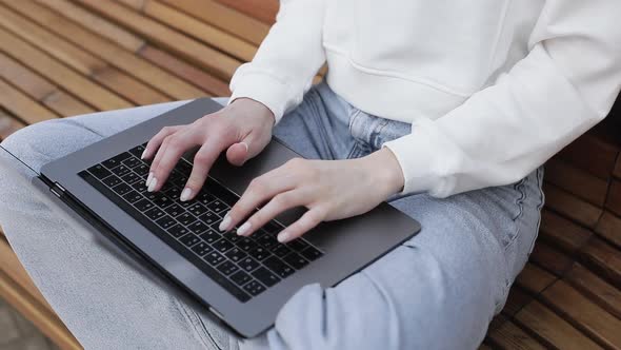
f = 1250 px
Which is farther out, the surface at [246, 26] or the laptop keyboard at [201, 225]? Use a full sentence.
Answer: Between the surface at [246, 26] and the laptop keyboard at [201, 225], the more distant from the lens is the surface at [246, 26].
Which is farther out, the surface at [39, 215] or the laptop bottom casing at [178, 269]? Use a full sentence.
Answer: Between the surface at [39, 215] and the laptop bottom casing at [178, 269], the more distant from the lens is the surface at [39, 215].
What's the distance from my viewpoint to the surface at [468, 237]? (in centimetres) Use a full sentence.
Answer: Relative to the camera, the surface at [468, 237] sits at a depth of 132 cm.
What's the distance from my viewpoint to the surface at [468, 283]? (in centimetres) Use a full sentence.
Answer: The surface at [468, 283] sits 130 cm from the camera.
